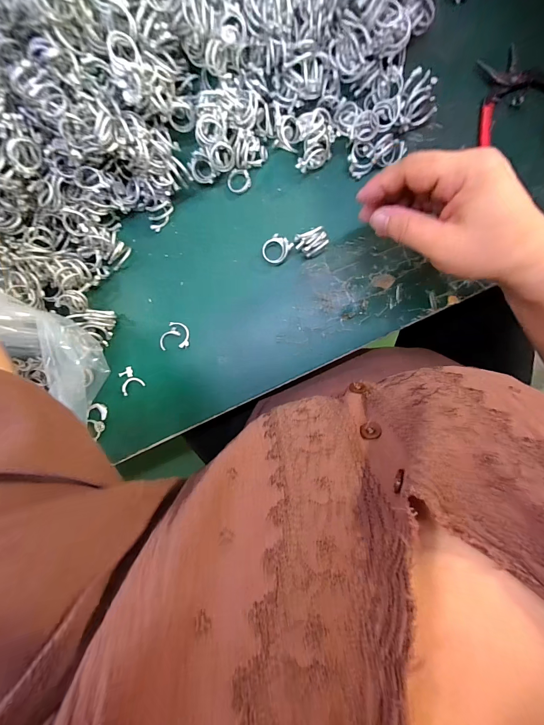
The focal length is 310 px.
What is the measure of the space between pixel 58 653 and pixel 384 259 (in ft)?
1.07

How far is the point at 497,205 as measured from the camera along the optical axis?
0.571 feet

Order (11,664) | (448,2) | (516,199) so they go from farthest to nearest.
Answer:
1. (448,2)
2. (516,199)
3. (11,664)

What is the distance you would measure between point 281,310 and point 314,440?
0.513 ft

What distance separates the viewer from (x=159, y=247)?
1.012ft

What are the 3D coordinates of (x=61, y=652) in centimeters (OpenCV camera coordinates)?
(-6.8, 9.4, 10.0)

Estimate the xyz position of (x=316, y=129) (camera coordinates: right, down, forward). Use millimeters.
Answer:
(38, -202, 266)

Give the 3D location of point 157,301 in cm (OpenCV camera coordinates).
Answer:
(-11.6, -6.2, 31.1)

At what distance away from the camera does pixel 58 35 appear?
223mm

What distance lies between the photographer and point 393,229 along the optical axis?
0.697 feet

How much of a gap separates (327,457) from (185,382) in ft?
0.62

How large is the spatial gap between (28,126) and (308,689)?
0.40m

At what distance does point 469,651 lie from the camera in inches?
4.66

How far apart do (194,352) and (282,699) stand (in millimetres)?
256

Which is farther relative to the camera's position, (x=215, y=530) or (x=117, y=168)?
(x=117, y=168)

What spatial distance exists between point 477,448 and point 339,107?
1.024ft

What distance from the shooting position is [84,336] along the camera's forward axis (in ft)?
0.95

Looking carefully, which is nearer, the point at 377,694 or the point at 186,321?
the point at 377,694

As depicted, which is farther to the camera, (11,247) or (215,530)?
(11,247)

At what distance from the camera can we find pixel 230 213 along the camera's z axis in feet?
0.99

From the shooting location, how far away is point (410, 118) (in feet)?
0.90

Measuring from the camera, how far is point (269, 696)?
0.10 meters

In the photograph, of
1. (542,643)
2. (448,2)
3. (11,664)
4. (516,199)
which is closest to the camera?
(11,664)
